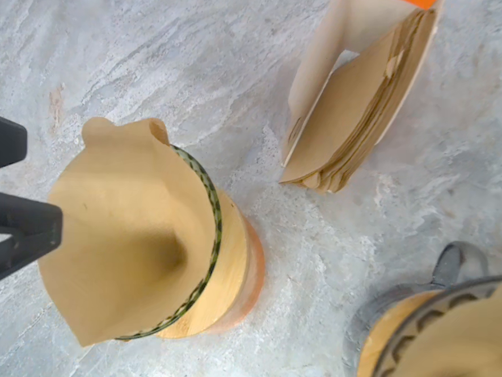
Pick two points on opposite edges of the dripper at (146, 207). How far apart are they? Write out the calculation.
Physical size ≈ 9.7 cm
Edge pixels: (140, 121), (157, 336)
Size in the image = √((157 - 140)² + (336 - 121)²) = 216 px
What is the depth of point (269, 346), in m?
0.321
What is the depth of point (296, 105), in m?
0.303
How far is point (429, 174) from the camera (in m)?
0.312
